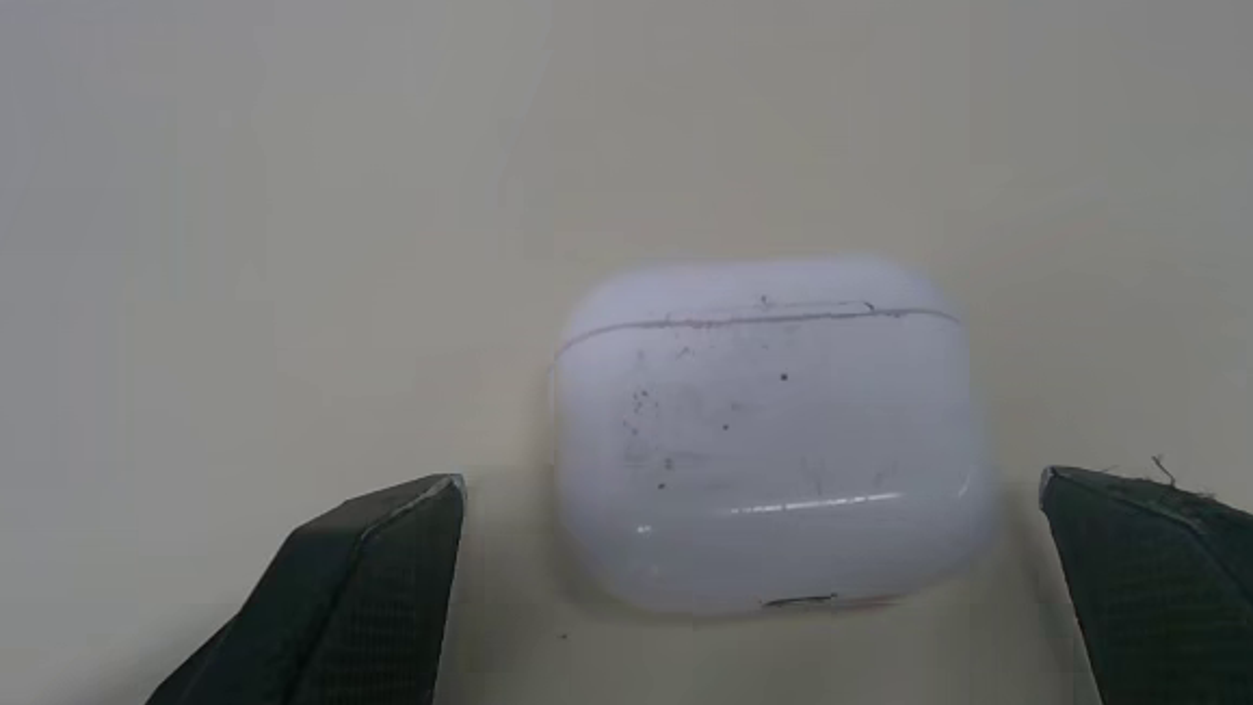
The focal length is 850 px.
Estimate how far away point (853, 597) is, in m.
0.09
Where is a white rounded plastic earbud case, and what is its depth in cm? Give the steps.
Location: (771, 442)
Edges: (556, 445), (978, 426)
Size in pixels = sqrt((978 - 556)^2 + (445 - 426)^2) = 422 px
Real size: about 4.8 cm
Distance = focal length * real size / size in pixels = 850 * 4.8 / 422 = 9.7 cm
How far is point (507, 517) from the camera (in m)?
0.10
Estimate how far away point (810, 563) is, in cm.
9.0
